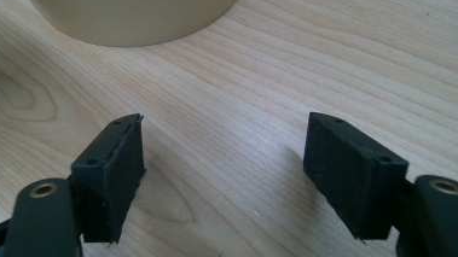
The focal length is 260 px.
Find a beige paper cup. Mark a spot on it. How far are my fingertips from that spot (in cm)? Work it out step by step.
Where the fingertips would meet: pixel (222, 127), depth ≈ 11.2 cm
Beige paper cup: pixel (111, 6), depth ≈ 11.5 cm
Forward = object depth - fingertip depth = 11.5 - 11.2 = 0.3 cm
Right of the fingertips ≈ -4.8 cm
Down from the fingertips ≈ -5.3 cm
Distance = √(forward² + right² + down²) = √(0.3² + (-4.8)² + (-5.3)²) = 7.2 cm
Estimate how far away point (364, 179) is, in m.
0.06
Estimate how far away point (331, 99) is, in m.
0.12
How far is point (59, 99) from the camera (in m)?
0.12
